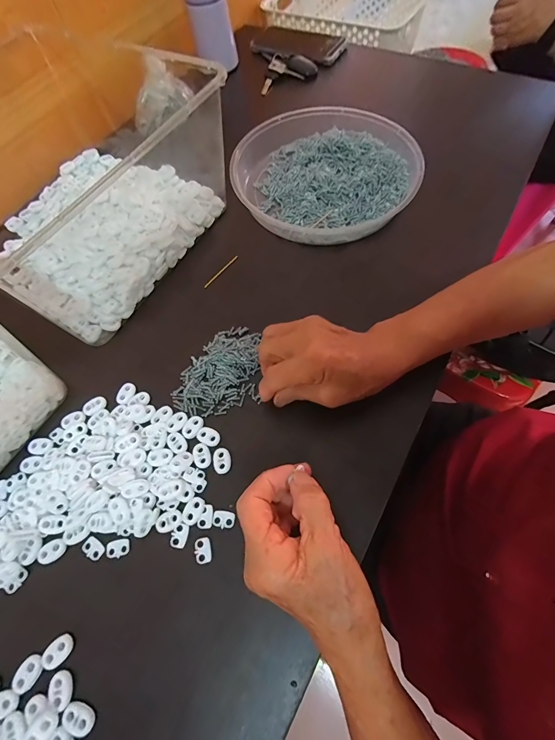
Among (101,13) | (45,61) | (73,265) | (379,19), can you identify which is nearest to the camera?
(73,265)

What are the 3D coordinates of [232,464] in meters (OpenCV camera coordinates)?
(-0.041, 0.086, 0.308)

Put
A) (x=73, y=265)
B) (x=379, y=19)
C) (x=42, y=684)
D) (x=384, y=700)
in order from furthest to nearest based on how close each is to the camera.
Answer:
(x=379, y=19) > (x=73, y=265) > (x=42, y=684) > (x=384, y=700)

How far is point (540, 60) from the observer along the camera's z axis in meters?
0.67

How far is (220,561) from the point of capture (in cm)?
27.3

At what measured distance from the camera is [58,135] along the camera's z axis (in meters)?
0.48

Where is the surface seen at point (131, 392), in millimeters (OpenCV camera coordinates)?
(-147, 22, 338)

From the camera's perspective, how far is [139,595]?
267mm

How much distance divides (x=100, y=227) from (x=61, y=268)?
2.62 inches

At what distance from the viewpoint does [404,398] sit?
1.096ft

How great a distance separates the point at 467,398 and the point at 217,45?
786 millimetres

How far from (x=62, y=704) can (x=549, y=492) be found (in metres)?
0.37

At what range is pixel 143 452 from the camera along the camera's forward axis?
12.06 inches

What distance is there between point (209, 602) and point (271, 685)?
6.9cm

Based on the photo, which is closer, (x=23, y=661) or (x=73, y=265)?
(x=23, y=661)

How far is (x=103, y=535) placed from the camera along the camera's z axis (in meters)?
0.28

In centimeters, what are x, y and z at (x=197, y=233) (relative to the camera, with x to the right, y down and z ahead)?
(-10.0, -17.0, 41.8)

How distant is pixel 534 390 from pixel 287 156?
60.6 centimetres

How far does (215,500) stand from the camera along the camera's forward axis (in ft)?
0.96

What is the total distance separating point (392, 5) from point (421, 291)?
0.77m

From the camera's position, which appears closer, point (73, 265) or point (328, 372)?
point (328, 372)

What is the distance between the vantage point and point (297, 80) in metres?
0.58

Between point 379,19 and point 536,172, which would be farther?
point 536,172
